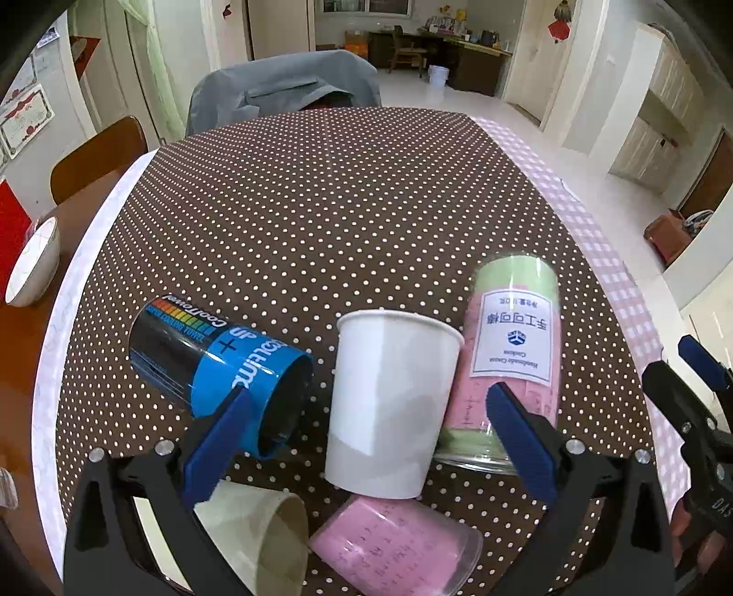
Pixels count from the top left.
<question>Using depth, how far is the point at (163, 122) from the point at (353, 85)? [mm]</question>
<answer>1817</answer>
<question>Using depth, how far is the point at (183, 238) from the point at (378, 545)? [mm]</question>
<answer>307</answer>
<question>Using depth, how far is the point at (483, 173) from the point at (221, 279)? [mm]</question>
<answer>330</answer>
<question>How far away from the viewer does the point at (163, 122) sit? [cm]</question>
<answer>129.5</answer>
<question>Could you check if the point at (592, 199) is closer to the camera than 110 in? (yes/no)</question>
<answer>Yes</answer>
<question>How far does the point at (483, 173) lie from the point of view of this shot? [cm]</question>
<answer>31.7</answer>
